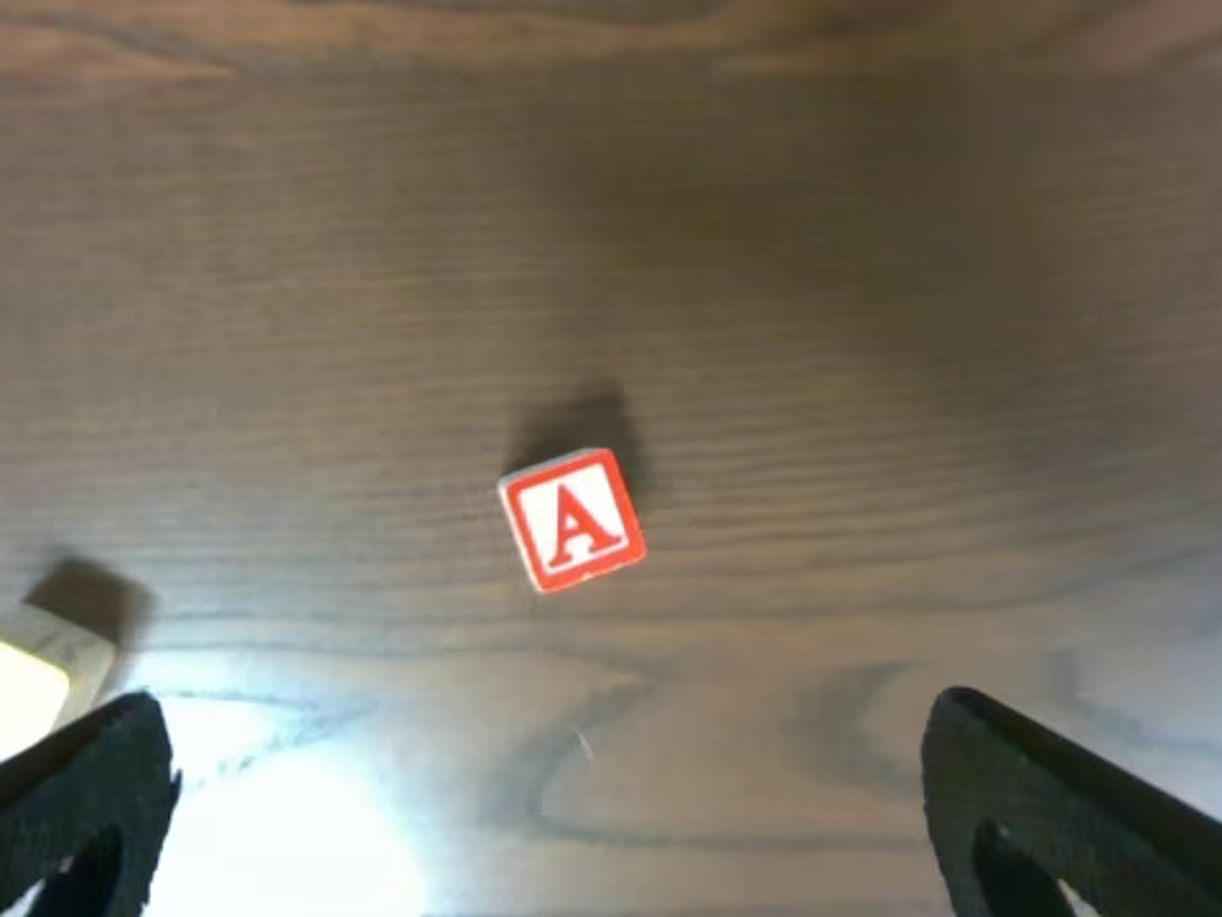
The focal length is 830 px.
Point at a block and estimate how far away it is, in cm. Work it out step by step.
Location: (568, 505)
Endpoints: (552, 462), (593, 577)
Size in the image = sqrt((593 - 552)^2 + (577 - 462)^2) = 122 px
Real size ≈ 3.1 cm
Depth = focal length * real size / size in the image = 830 * 3.1 / 122 = 21.1 cm
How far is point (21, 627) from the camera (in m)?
0.210
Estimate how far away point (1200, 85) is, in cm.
25.8
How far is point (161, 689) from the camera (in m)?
0.231
